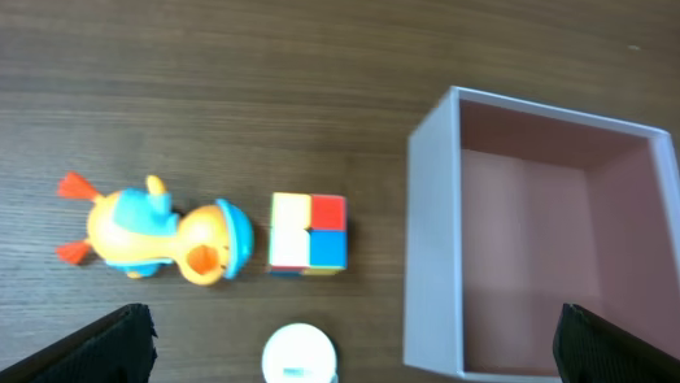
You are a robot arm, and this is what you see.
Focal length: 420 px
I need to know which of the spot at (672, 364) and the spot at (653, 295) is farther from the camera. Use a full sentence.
Of the pair the spot at (672, 364) and the spot at (653, 295), the one farther out is the spot at (653, 295).
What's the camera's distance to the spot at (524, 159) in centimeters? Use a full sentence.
The spot at (524, 159) has a depth from the camera of 39.7 cm.
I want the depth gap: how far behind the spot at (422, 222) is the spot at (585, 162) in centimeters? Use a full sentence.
The spot at (585, 162) sits deeper in the scene than the spot at (422, 222), by 6.8 cm.
